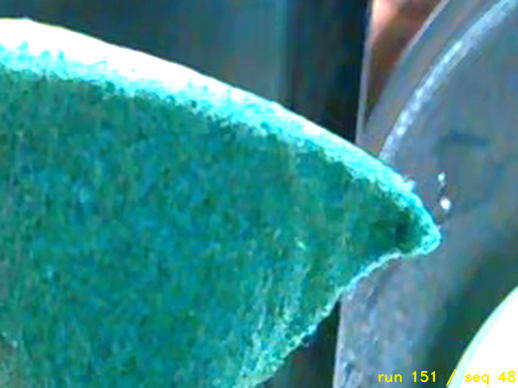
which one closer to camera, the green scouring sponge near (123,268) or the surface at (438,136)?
the green scouring sponge near (123,268)
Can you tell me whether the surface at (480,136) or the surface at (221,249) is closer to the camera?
the surface at (221,249)
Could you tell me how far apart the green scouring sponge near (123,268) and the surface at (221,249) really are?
1.0 centimeters
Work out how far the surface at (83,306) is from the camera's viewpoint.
6.6 centimeters
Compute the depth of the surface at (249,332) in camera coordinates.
7.2 centimeters
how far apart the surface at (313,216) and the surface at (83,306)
2.5 centimeters
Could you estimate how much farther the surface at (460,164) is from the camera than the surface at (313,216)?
16.4 centimeters
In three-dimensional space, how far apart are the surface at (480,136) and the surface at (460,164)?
1.1 centimeters
